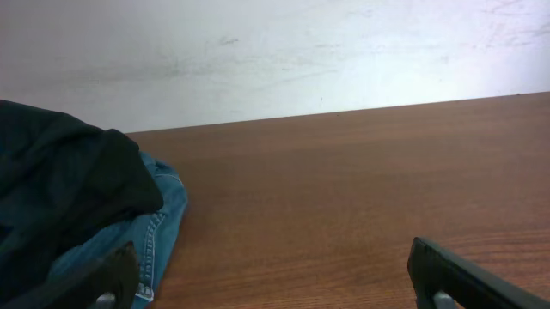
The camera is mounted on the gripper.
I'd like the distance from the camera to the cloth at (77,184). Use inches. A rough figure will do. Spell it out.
Nine inches.
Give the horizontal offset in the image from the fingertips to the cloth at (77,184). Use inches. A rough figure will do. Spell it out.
Left: six inches.
